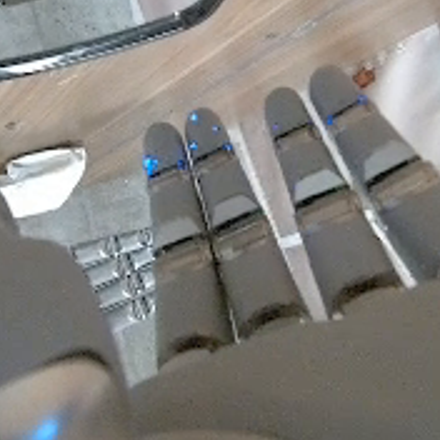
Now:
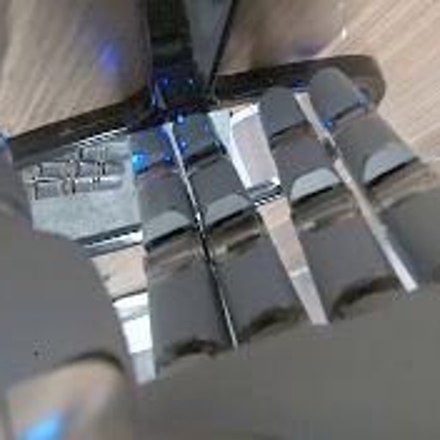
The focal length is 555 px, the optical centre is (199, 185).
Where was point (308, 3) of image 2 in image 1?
out of view
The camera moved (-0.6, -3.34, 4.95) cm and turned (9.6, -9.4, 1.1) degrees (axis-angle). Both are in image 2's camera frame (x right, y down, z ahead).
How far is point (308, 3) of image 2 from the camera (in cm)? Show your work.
Match in image 1: out of view, so can't triangulate
Depth by eye ~ 16.3 cm
